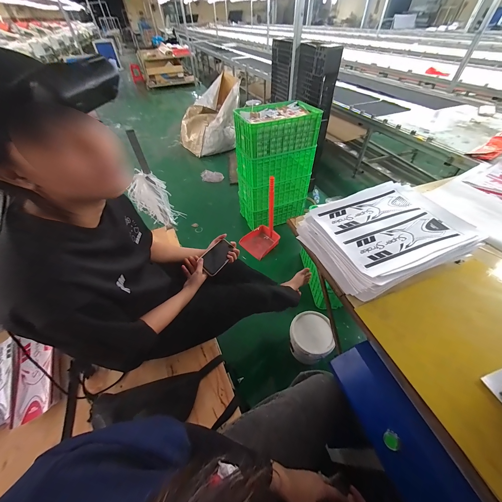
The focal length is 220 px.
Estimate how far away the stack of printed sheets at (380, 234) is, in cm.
58.5
